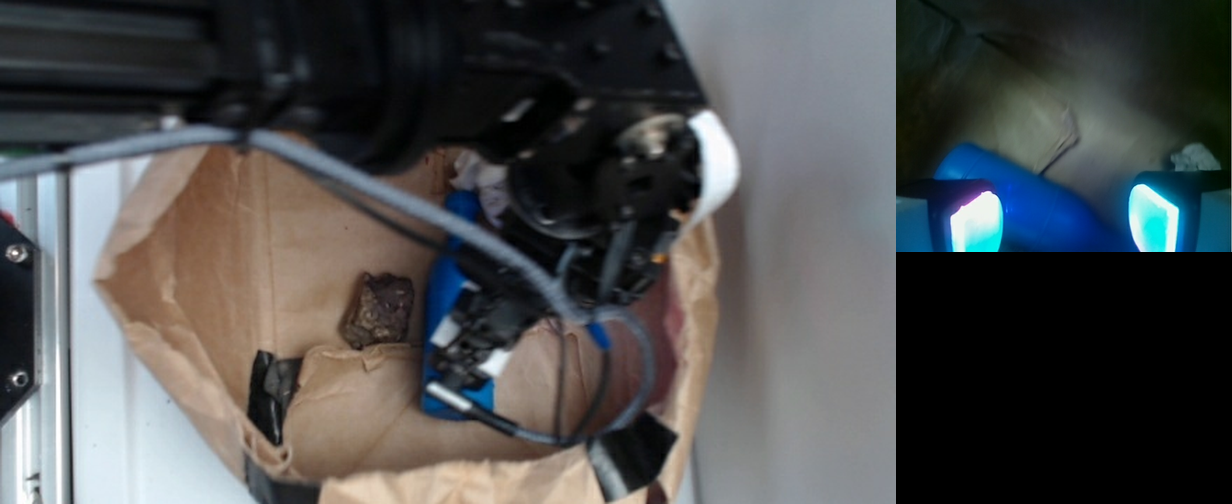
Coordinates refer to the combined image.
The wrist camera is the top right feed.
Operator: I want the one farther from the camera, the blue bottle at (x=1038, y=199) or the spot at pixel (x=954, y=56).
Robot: the spot at pixel (x=954, y=56)
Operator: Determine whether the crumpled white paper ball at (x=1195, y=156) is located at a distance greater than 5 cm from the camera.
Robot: yep
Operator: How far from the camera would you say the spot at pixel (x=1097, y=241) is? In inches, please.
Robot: 3.2 in
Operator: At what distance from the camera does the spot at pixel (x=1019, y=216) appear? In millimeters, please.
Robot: 76 mm
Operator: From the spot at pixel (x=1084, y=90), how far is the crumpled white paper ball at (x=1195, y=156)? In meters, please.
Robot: 0.068 m
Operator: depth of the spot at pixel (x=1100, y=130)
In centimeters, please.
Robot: 10.2 cm
